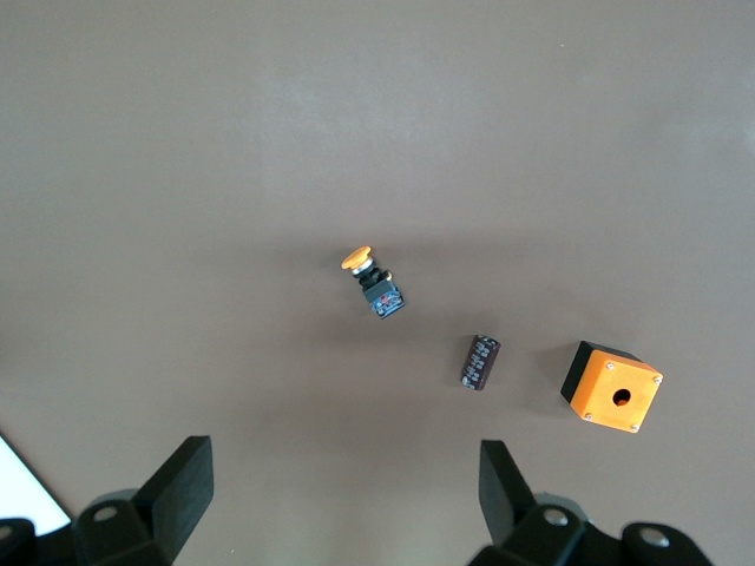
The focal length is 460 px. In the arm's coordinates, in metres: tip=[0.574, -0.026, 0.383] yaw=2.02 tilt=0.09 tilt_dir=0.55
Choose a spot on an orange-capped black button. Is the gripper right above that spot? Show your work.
Orange-capped black button: pixel (375, 284)
Where the gripper would land: (364, 272)
Gap right in the image ~ 0.012 m
Gap up in the image ~ -0.014 m
Image right, in the arm's axes = (cos(yaw), sin(yaw)) = (cos(2.02), sin(2.02)) = (-0.434, 0.901)
Image up, in the arm's axes = (-sin(yaw), cos(yaw)) = (-0.901, -0.434)
Move = gap right * image right + gap up * image up = 0.012 * (-0.434, 0.901) + (-0.014) * (-0.901, -0.434) = (0.007, 0.017) m
Target = tip + move = (0.574, -0.026) + (0.007, 0.017) = (0.581, -0.009) m
Distance to move = sqrt(0.007**2 + 0.017**2) = 0.018 m
Lined up (within 0.02 m)? 0.018 < 0.02, so yes
